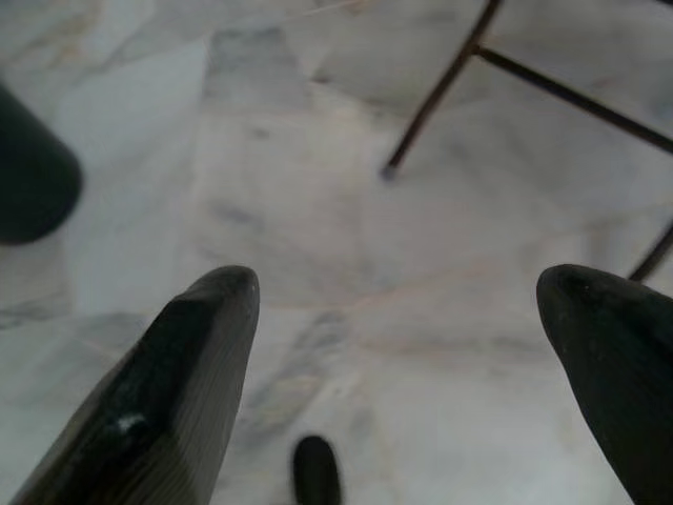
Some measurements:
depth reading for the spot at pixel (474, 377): 0.66 m
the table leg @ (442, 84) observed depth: 0.73 m
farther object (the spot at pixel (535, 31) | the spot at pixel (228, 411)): The spot at pixel (535, 31)
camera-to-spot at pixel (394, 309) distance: 0.69 m
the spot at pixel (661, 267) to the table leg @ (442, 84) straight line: 0.52 m
